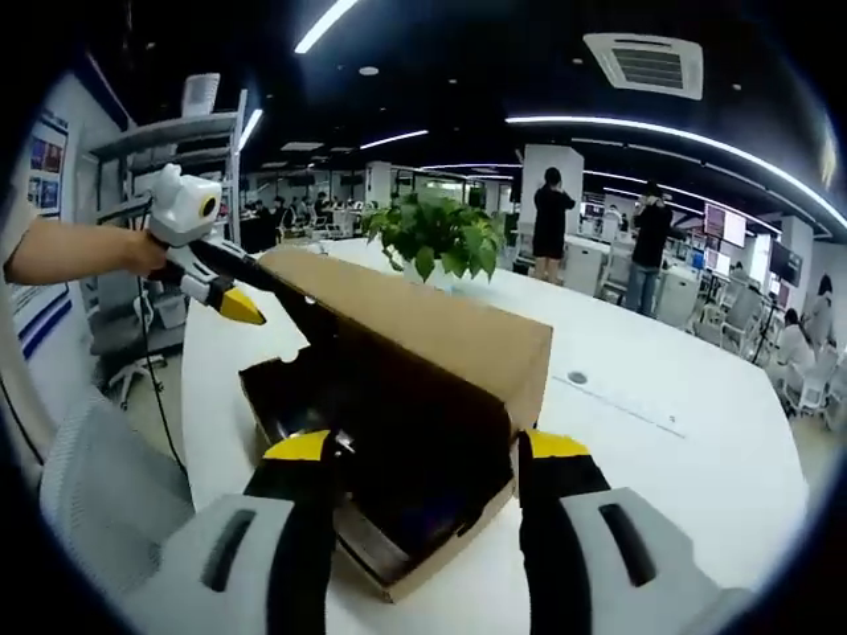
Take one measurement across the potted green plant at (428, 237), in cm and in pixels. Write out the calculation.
Physical span: about 35.2 cm
Opposite edges: (368, 216), (496, 261)
Apparent span = sqrt((496 - 368)^2 + (261 - 216)^2) = 136 px
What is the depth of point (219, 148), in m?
2.135
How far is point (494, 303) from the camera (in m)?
0.793
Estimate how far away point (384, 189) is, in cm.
600.1
